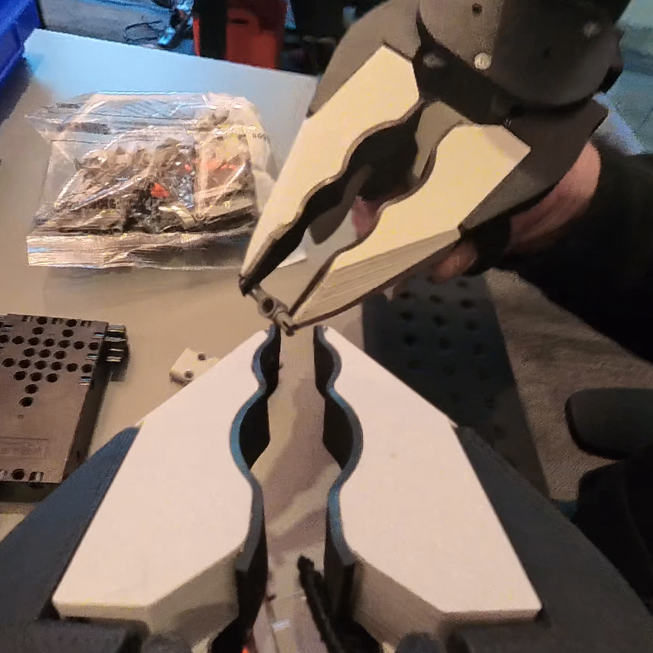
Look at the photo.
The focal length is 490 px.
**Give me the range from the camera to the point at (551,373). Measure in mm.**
1410

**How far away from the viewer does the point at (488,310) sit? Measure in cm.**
36.7

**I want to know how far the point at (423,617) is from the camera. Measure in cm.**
6.0

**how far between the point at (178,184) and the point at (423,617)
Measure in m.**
0.344

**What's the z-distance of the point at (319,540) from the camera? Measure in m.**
0.242

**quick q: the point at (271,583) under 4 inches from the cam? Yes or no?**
no

